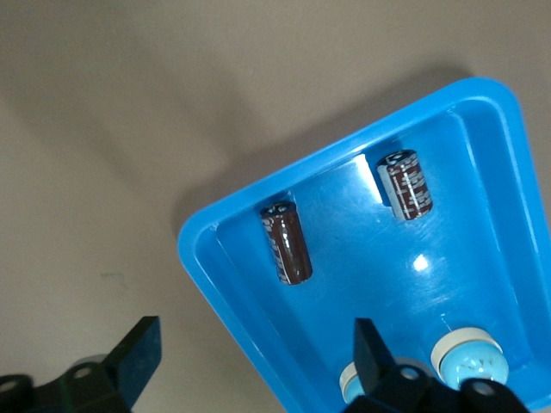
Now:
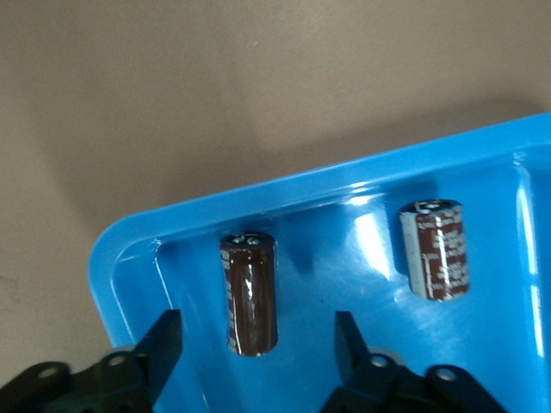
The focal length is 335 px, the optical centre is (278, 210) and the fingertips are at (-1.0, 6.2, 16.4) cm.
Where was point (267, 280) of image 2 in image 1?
[297, 232]
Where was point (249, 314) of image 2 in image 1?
[290, 257]
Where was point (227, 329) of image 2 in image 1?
[277, 269]
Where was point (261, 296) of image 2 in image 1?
[295, 243]
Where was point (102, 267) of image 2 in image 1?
[187, 250]
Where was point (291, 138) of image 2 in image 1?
[290, 131]
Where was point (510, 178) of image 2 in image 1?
[449, 123]
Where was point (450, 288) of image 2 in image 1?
[419, 209]
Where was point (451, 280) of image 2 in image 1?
[419, 204]
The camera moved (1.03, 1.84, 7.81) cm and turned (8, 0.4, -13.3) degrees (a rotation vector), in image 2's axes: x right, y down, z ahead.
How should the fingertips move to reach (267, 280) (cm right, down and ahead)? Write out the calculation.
Match in image 1: (297, 232)
Lens distortion: small
Without the rotation = (297, 232) rotated by (-8, -0.4, 13.3) degrees = (284, 283)
Disparity in x = 284 − 267 = 17 px
Pixels from centre = 284 − 278 = 6 px
Depth = (focal length × move right − pixels from centre × move ahead) / disparity = (335 × 1.03 − 6 × 7.81) / 17 = (345.05 − 46.86) / 17 = 298.19 / 17 = 17.5 cm
Right of the camera = (x − centre x) × depth / focal length = (267 − 278) × 17.5 / 335 = -0.6 cm
Down from the camera = (y − centre y) × depth / focal length = (280 − 210) × 17.5 / 335 = 3.7 cm
From the fingertips = (right, down, depth) − fingertips = (-0.6, 3.7, 17.5) − (-1.0, 6.2, 16.4) = (0.4, -2.5, 1.1) cm
If I closed now, would that point be between the fingertips? no
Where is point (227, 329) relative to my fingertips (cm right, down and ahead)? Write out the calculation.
Match in image 1: (277, 269)
Lens distortion: small
Without the rotation = (277, 269) rotated by (-8, -0.4, 13.3) degrees = (255, 316)
Disparity in x = 255 − 227 = 28 px
Pixels from centre = 255 − 278 = -23 px
Depth = (focal length × move right − pixels from centre × move ahead) / disparity = (335 × 1.03 − (-23) × 7.81) / 28 = (345.05 − (-179.63)) / 28 = 524.68 / 28 = 18.7 cm
Right of the camera = (x − centre x) × depth / focal length = (227 − 278) × 18.7 / 335 = -2.8 cm
Down from the camera = (y − centre y) × depth / focal length = (329 − 210) × 18.7 / 335 = 6.6 cm
From the fingertips = (right, down, depth) − fingertips = (-2.8, 6.6, 18.7) − (-1.0, 6.2, 16.4) = (-1.8, 0.4, 2.3) cm
If I closed now, would that point be between the fingertips? no
